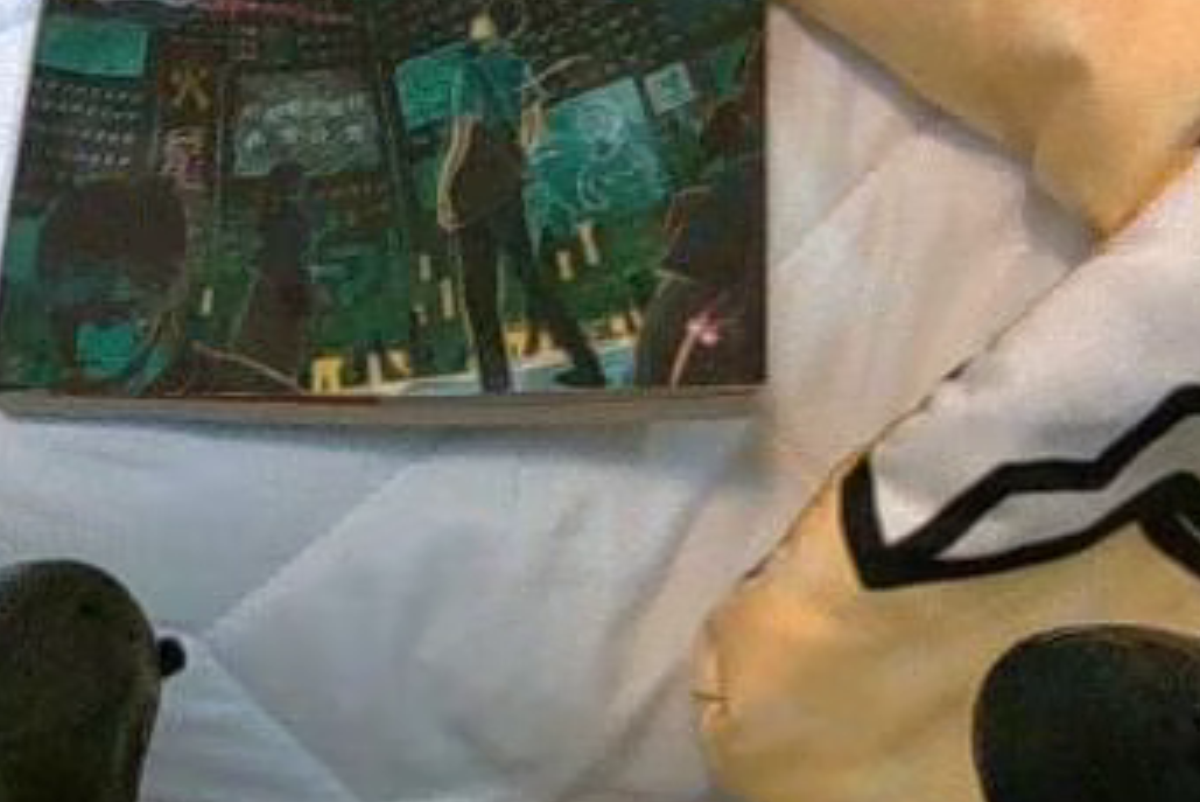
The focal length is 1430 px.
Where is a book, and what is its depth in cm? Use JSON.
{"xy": [400, 106], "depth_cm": 26.7}
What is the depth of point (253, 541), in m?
0.28
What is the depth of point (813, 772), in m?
0.27
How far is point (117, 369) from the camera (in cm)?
26.6
